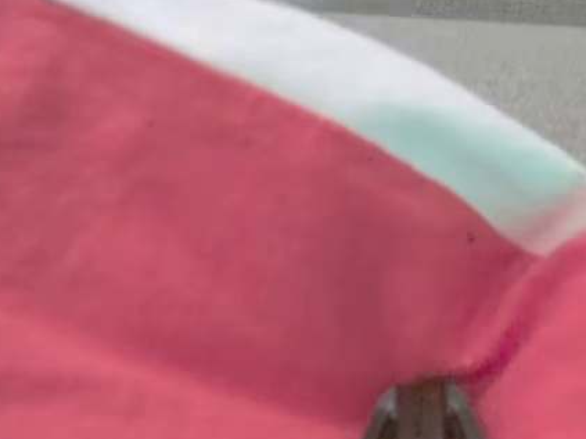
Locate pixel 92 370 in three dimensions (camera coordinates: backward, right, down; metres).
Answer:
(-0.095, -0.027, 0.020)

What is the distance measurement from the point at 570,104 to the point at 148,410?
0.469 feet

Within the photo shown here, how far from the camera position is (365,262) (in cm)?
10.0

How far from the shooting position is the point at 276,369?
97mm

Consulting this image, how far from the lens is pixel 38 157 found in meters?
0.113

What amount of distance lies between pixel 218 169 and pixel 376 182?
24 mm

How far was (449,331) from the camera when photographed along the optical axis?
0.322ft

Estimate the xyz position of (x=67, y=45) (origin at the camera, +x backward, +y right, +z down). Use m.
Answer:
(-0.122, -0.035, -0.027)

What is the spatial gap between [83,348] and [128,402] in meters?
0.011

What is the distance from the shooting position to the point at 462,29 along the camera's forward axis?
0.246 meters

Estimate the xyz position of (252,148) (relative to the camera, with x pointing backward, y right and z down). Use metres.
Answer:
(-0.109, -0.006, -0.010)

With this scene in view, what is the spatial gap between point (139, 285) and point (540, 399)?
58mm

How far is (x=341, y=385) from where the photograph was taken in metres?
0.097

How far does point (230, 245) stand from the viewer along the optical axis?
0.103 metres

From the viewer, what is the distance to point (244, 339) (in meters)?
0.098

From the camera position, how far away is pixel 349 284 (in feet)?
0.326
